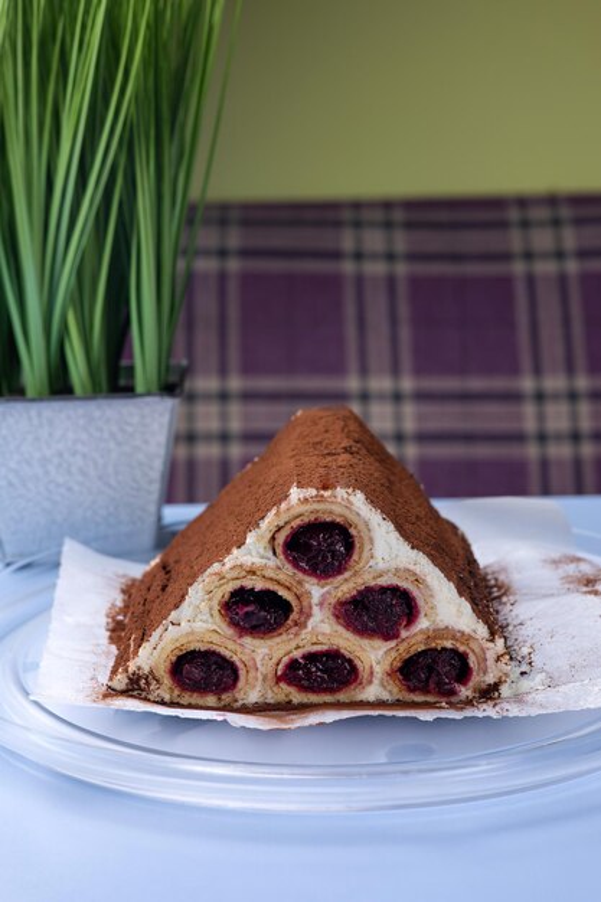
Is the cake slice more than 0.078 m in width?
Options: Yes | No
Yes
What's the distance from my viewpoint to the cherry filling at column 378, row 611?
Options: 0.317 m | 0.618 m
0.618 m
